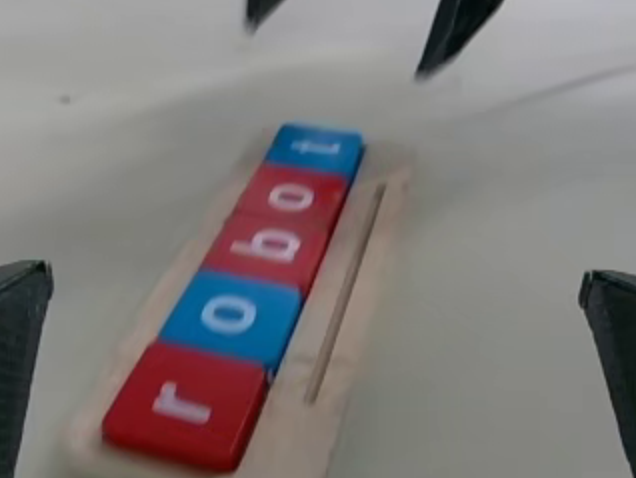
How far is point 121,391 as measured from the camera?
17.2 cm

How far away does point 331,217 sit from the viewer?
242 mm

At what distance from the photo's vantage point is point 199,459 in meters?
0.160

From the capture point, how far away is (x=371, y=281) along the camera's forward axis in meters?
0.221

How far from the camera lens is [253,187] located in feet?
0.834

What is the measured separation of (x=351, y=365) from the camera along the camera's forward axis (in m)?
0.189

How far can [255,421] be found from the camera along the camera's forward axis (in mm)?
173

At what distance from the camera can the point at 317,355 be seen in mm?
191

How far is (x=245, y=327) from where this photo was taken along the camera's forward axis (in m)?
0.192

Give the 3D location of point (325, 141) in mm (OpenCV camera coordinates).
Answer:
(2, -35, 282)

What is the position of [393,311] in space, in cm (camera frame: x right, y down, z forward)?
(2.0, 2.0, 21.9)

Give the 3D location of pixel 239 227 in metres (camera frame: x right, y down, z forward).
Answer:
(-0.023, -0.003, 0.232)
